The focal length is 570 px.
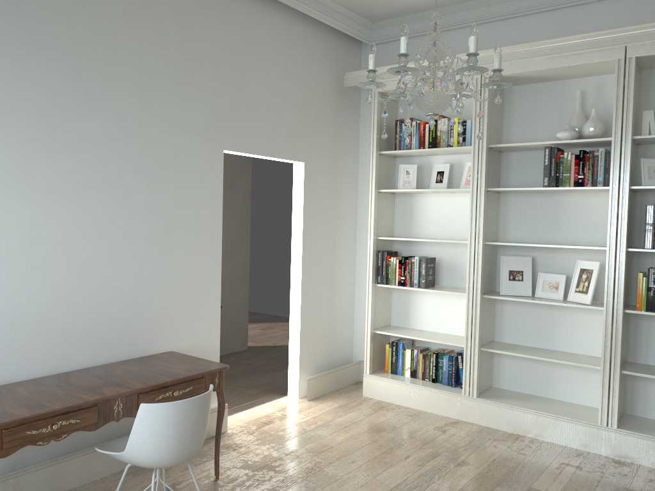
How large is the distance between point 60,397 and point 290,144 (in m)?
2.65

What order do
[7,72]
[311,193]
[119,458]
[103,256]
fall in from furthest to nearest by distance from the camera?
[311,193] → [103,256] → [7,72] → [119,458]

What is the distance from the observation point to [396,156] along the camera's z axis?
16.5 ft

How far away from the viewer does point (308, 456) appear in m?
3.66

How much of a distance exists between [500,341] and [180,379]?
270cm

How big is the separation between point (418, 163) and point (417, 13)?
1.29 m

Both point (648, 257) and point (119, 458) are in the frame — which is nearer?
point (119, 458)

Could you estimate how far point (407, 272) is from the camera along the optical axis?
478 cm

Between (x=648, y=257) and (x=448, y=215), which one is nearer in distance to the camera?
(x=648, y=257)

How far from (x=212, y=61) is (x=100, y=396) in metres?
2.35

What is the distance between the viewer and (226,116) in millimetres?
4023

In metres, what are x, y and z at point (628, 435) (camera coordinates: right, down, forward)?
(1.96, 1.24, 3.70)

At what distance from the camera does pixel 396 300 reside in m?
5.18

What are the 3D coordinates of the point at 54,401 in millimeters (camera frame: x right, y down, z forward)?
(-1242, 710, 2576)

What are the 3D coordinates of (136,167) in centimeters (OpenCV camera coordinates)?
(-117, -48, 346)

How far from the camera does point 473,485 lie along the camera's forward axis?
10.8 ft

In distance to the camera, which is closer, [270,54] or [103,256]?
[103,256]

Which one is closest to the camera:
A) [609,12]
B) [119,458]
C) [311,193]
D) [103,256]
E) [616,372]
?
[119,458]

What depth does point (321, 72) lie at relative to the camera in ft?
16.0

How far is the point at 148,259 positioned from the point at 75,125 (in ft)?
2.96

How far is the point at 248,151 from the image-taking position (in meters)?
4.21

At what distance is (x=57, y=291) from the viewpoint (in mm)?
3107

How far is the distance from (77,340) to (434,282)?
2819 mm
